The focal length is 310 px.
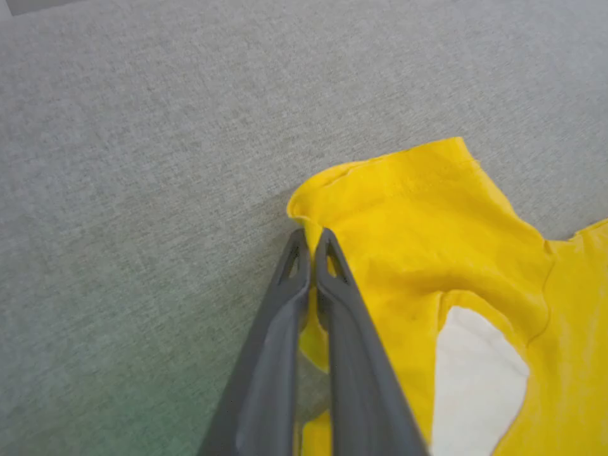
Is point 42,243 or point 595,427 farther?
point 595,427

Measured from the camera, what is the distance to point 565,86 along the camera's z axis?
0.194 m

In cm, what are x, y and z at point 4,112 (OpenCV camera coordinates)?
(-10.4, -4.0, 10.0)

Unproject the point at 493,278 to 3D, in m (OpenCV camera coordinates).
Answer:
(0.084, 0.022, 0.137)

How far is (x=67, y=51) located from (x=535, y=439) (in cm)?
24.2

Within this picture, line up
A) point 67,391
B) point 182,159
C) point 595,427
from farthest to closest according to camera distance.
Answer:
point 595,427, point 182,159, point 67,391

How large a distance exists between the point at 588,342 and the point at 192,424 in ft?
0.598

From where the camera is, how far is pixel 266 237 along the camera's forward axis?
112 millimetres

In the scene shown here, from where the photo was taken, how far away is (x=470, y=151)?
151mm

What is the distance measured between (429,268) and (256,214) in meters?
0.074

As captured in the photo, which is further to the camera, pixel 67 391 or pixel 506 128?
pixel 506 128

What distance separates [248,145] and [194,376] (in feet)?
0.271

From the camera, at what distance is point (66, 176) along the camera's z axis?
100 millimetres

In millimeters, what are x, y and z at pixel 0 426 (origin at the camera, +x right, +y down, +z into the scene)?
(-83, 55, 80)

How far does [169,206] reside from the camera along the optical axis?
106 millimetres

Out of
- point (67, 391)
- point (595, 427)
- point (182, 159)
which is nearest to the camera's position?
point (67, 391)

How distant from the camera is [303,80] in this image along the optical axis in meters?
0.136

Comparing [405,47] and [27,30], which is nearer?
[27,30]

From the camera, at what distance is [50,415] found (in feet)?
0.274

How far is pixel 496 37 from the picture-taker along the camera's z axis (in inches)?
7.33

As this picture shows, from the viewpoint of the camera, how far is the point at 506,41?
0.619 ft

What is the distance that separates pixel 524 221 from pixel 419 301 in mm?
74
